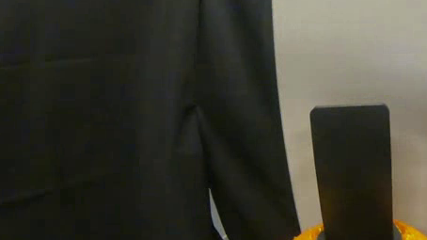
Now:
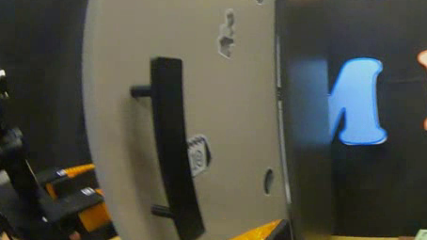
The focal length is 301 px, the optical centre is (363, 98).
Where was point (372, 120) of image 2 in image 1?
out of view
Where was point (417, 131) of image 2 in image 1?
out of view
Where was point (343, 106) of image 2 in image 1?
out of view
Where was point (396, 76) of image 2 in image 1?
out of view
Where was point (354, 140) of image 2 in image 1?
out of view
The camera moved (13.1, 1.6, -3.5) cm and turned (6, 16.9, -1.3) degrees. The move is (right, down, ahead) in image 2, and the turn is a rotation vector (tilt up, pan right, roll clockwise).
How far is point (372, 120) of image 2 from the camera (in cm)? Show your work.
In image 1: out of view, so can't triangulate
Estimated depth: about 85.7 cm
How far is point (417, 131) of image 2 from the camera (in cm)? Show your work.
In image 1: out of view, so can't triangulate
Estimated depth: about 85.5 cm
